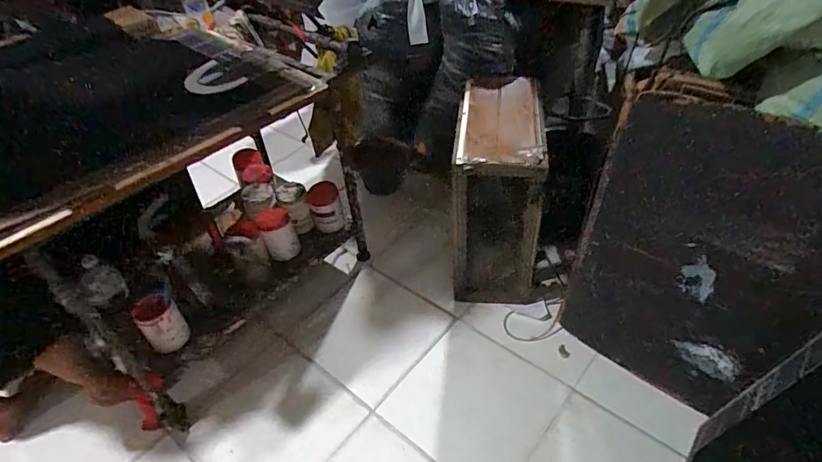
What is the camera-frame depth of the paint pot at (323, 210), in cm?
161.8
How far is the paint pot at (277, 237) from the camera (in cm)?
155.7
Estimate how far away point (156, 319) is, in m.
1.26
